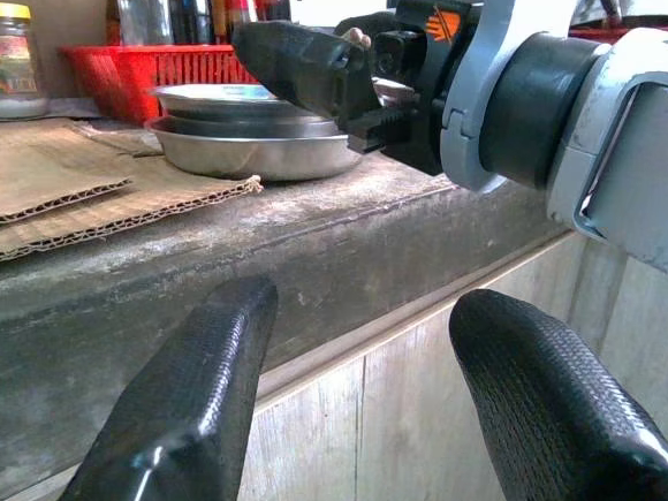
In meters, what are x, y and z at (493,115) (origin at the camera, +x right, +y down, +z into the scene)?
(0.047, -0.040, 0.138)

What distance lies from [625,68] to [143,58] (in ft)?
1.44

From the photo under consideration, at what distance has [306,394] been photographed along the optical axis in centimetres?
26.0

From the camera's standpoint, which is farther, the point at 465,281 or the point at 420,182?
the point at 465,281

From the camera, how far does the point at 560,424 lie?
0.06 meters

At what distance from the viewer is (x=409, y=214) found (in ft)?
0.88

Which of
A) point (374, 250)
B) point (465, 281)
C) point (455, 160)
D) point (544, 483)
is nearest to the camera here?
point (544, 483)

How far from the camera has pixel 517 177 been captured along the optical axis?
0.475 ft

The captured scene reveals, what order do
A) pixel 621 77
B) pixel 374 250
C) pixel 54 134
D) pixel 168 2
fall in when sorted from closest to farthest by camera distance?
1. pixel 621 77
2. pixel 374 250
3. pixel 54 134
4. pixel 168 2

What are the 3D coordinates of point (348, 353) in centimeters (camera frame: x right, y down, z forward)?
(0.8, 6.0, 27.6)

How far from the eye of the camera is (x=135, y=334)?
0.18 meters

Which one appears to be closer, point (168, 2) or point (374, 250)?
point (374, 250)

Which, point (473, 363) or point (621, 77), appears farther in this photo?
point (621, 77)

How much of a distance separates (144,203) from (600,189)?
194mm

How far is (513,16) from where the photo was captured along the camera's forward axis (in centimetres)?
12.5

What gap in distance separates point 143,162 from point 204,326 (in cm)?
27.0

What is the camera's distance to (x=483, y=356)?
0.09 m

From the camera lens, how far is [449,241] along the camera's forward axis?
303 millimetres

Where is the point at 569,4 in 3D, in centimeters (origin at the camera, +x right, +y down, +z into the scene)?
(7.4, -7.7, 14.6)

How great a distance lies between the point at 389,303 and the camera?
0.930ft

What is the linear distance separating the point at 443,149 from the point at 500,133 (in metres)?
0.02

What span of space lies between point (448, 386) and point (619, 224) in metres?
0.27

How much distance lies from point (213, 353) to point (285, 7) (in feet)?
1.95
